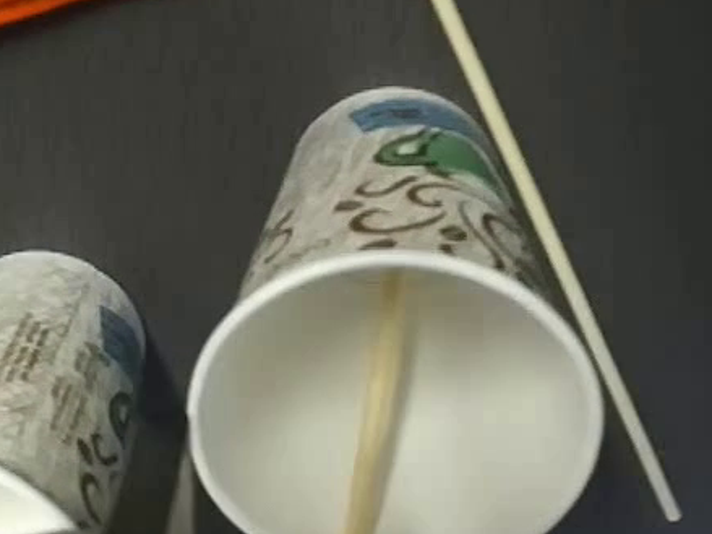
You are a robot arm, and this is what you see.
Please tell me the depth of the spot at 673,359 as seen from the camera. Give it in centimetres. about 37.7cm
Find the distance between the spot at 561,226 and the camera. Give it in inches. about 13.9in
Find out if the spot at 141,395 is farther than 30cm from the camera yes
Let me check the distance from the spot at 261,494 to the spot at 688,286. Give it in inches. about 6.6in
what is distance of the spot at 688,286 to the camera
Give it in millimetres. about 363mm
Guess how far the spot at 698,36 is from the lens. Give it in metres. about 0.322m
